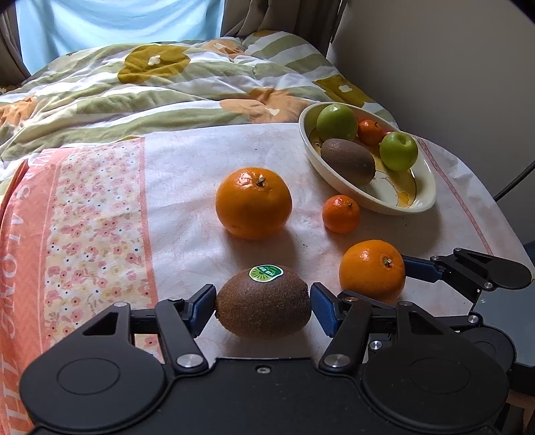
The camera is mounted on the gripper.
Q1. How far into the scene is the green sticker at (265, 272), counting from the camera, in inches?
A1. Roughly 5.8 inches.

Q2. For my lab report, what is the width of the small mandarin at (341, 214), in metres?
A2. About 0.036 metres, judging by the image.

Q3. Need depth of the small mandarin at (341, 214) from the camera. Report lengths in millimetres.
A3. Looks like 216 millimetres.

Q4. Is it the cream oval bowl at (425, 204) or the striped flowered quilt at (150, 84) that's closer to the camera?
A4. The cream oval bowl, it seems.

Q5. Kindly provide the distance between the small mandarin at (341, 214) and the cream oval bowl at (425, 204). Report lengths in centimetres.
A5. It comes to 11.9 centimetres.

